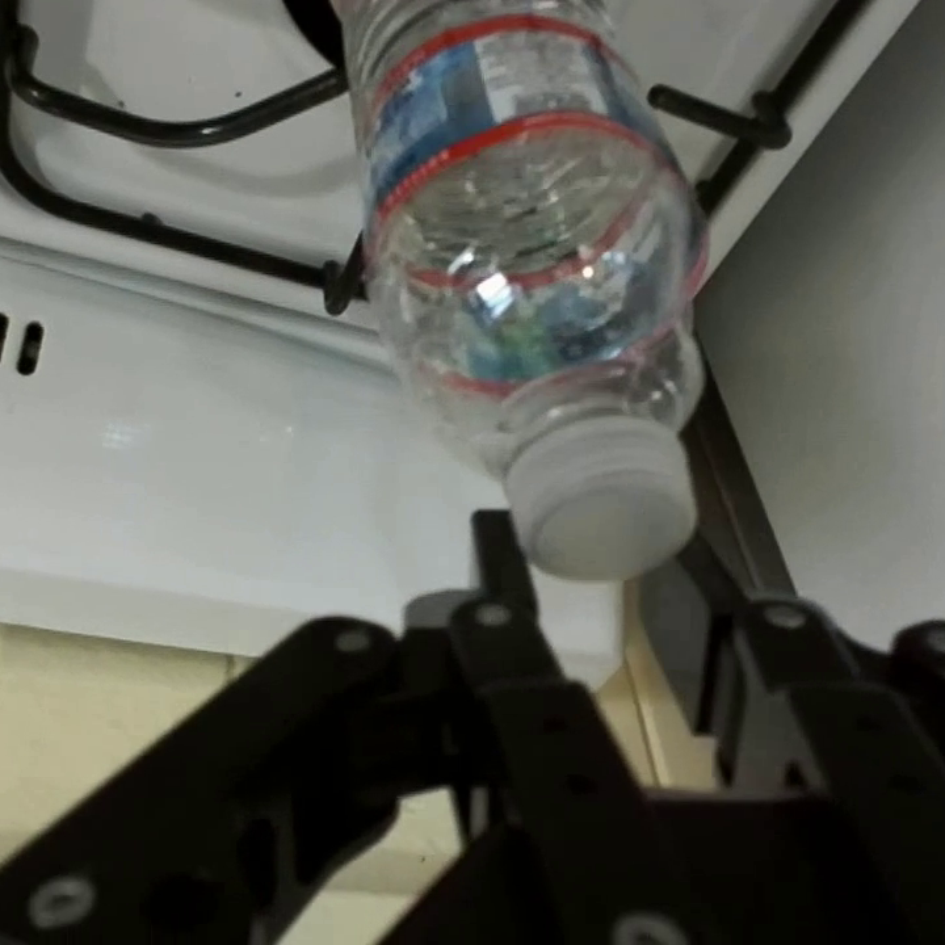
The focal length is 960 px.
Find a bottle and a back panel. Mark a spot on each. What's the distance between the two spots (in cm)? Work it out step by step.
Bottle: pixel (533, 196), depth ≈ 16.2 cm
Back panel: pixel (80, 433), depth ≈ 30.6 cm
Offset across the image ≈ 12.9 cm
Depth offset = 30.6 - 16.2 = 14.4 cm
Straight-line distance = √(offset across the image² + depth offset²) = √(12.9² + 14.4²) = 19.3 cm
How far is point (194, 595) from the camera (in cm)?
30.5
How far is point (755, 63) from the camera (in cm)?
30.0
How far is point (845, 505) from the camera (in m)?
0.35
